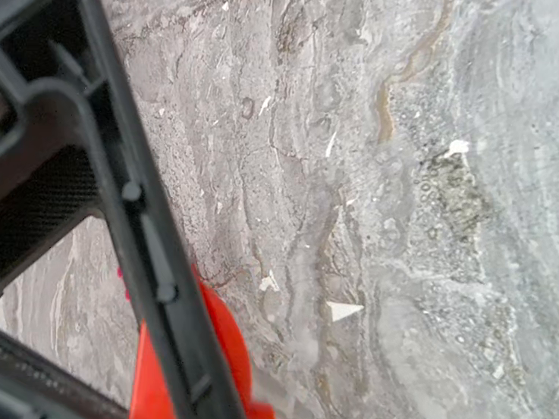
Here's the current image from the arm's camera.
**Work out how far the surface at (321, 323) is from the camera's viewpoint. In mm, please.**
~284 millimetres

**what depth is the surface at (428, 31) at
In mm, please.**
~263 millimetres

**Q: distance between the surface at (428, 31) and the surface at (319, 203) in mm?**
~97 millimetres

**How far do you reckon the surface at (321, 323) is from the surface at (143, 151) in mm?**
~230 millimetres

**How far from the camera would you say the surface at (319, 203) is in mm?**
~291 millimetres

